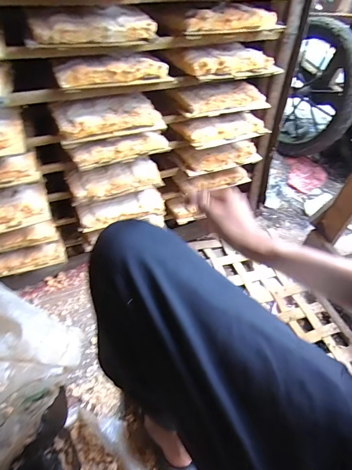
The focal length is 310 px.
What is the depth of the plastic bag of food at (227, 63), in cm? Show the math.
Opposite edges: (180, 68), (273, 59)
True size ≈ 20.7 cm
Size in pixels = √((273 - 180)² + (68 - 59)²) = 93 px
Distance = focal length · true size / size in pixels = 310 · 20.7 / 93 = 69.0 cm
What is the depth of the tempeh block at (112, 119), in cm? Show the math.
Opposite edges: (55, 123), (157, 111)
True size ≈ 21.8 cm
Size in pixels = √((157 - 55)² + (123 - 111)²) = 103 px
Distance = focal length · true size / size in pixels = 310 · 21.8 / 103 = 65.6 cm
